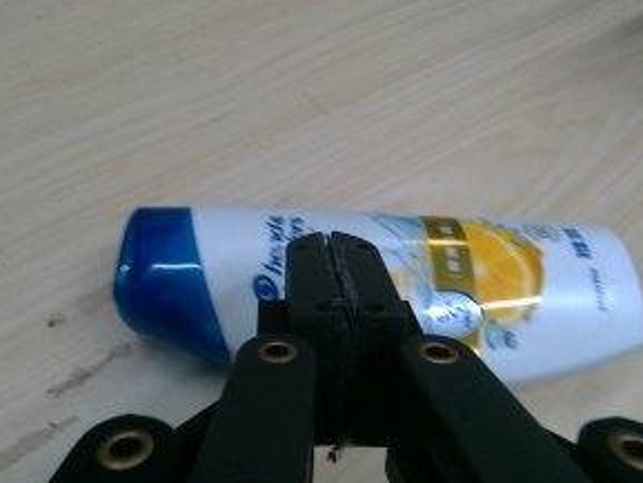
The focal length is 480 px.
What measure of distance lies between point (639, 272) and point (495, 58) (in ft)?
0.47

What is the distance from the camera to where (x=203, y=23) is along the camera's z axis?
27.4 cm

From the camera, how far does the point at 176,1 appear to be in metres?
0.28

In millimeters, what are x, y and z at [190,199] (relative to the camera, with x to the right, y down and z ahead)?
(-57, -18, 205)

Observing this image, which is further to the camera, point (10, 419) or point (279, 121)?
point (279, 121)

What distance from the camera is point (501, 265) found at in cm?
15.8

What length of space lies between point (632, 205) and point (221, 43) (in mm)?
222

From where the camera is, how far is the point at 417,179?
22.5cm

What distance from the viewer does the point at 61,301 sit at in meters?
0.17

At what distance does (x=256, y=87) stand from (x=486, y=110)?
11.9cm

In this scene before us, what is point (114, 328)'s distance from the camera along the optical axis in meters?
0.17

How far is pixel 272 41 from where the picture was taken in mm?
272

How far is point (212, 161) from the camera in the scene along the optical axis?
0.22m

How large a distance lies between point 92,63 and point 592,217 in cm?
25.7

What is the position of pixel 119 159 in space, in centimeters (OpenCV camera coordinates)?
(-9.2, -3.7, 21.3)

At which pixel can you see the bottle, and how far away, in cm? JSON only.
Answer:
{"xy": [506, 277], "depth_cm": 15.6}

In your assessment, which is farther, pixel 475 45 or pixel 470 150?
pixel 475 45
